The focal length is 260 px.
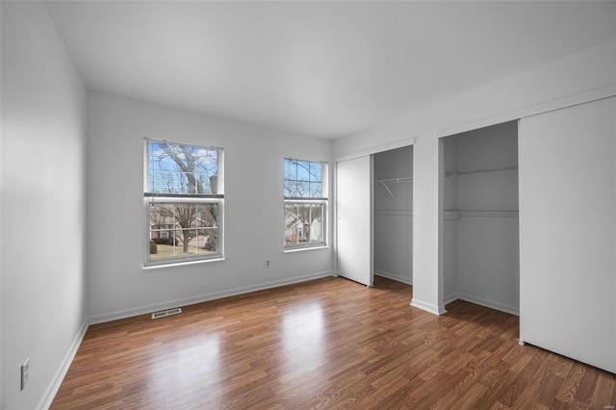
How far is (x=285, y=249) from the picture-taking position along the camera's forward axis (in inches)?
173

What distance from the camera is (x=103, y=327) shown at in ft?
9.27

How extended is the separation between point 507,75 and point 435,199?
142cm

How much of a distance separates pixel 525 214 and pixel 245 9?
292cm

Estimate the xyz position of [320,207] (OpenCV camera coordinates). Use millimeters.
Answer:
(226, 45, 4941)

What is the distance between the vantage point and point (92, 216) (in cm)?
292

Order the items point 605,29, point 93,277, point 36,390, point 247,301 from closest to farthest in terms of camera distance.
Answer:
point 36,390 → point 605,29 → point 93,277 → point 247,301

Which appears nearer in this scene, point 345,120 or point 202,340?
point 202,340

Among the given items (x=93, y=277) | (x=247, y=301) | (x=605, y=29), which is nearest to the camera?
(x=605, y=29)

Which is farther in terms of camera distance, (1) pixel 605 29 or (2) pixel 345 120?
(2) pixel 345 120

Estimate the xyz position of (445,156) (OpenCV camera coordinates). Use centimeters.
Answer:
(185, -66, 356)

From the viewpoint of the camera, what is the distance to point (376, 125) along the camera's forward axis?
4047 millimetres

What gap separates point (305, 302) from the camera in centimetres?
354

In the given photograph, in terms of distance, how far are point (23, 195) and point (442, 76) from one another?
331 centimetres

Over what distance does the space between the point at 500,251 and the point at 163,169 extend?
4.44 m

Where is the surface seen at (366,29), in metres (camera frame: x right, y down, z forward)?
(0.42, -1.26, 1.89)

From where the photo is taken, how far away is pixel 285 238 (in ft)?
14.5

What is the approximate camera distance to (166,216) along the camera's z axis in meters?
3.41

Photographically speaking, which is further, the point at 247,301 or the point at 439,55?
the point at 247,301

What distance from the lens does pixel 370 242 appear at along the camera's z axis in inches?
168

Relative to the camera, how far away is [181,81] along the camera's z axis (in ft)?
8.73

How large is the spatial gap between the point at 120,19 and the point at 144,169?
1.81 metres

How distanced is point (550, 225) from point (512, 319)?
4.49 feet
